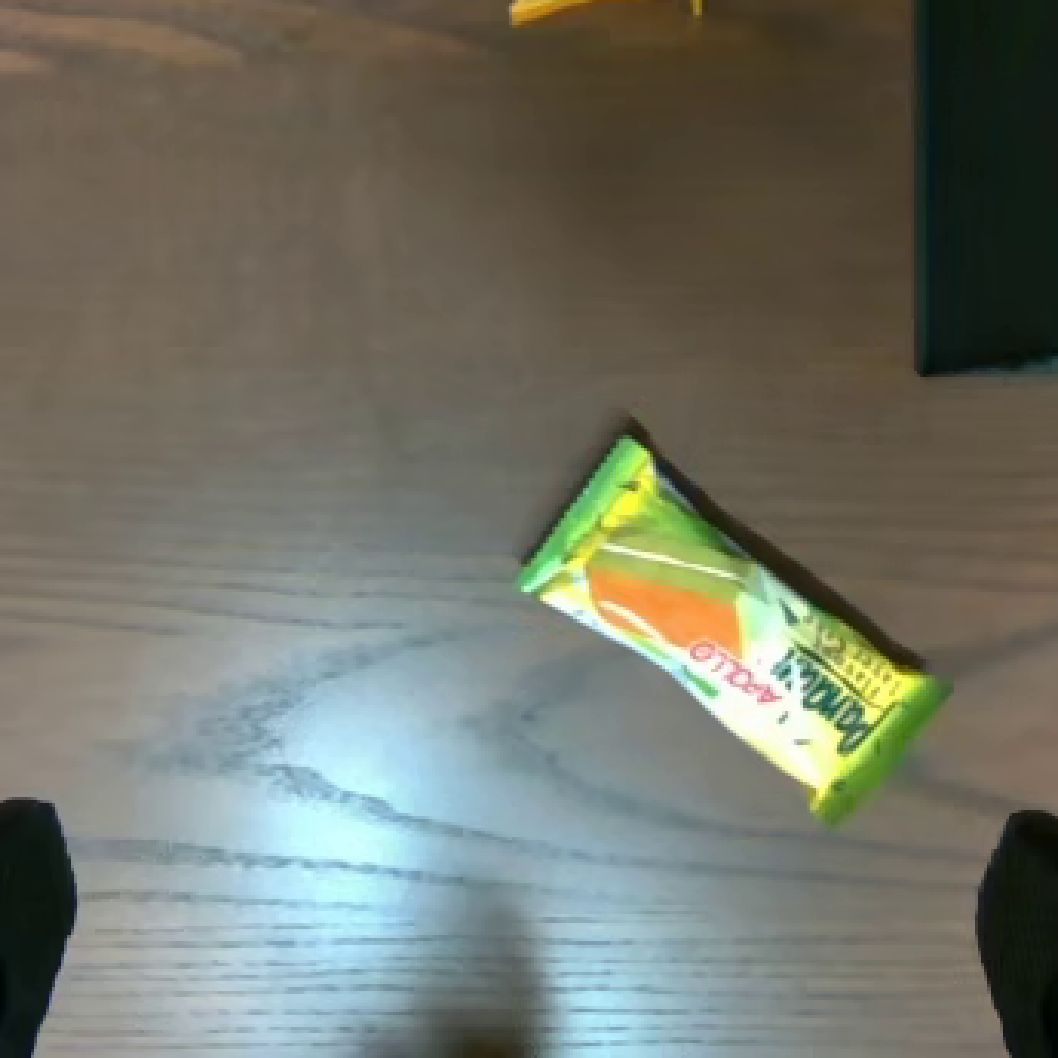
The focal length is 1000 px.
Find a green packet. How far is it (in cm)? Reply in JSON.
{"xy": [639, 568], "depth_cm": 30.0}
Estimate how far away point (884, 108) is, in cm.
31.0
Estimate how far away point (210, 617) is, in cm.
32.2
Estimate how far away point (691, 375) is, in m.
0.316
